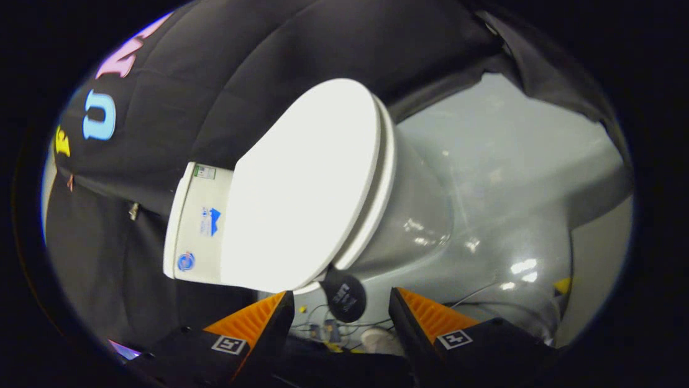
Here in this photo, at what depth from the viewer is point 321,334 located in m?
0.531

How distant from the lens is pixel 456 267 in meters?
0.336

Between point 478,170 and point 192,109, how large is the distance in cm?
83.9

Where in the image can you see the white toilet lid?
(304, 189)

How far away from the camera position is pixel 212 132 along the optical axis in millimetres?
603

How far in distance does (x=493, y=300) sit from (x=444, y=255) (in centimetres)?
15.6

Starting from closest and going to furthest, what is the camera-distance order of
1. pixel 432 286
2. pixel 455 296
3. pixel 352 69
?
pixel 455 296
pixel 432 286
pixel 352 69

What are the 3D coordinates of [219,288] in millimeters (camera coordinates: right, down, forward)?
(-801, 675, 986)

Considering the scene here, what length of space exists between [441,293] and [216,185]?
63.0cm

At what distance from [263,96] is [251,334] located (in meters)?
0.668

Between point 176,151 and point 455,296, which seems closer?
point 455,296

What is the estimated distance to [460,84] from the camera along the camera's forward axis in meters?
0.449

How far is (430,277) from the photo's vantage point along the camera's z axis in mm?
368

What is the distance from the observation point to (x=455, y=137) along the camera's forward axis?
414 mm

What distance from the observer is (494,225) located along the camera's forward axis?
0.993 feet

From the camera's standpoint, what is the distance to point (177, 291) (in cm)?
73.0

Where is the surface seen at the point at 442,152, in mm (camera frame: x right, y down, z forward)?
(228, -115, 433)

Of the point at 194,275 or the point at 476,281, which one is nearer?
the point at 476,281
